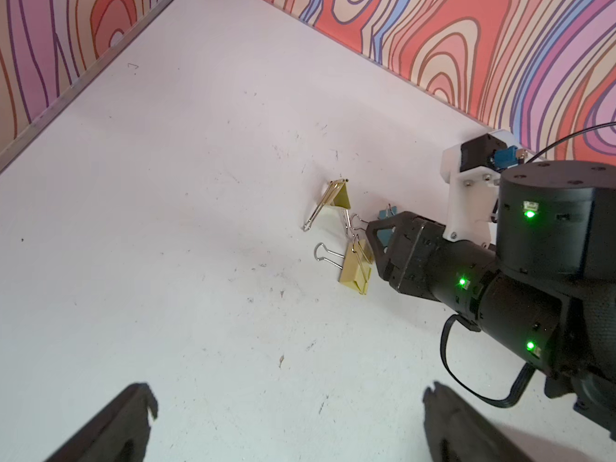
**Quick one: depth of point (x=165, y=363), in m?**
0.276 m

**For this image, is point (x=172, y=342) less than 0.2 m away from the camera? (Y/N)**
N

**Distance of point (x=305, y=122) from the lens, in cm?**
43.7 cm

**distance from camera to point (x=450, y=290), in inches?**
11.0 in

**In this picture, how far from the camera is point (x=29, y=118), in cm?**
32.5 cm

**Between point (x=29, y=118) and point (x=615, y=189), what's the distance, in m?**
0.511 m

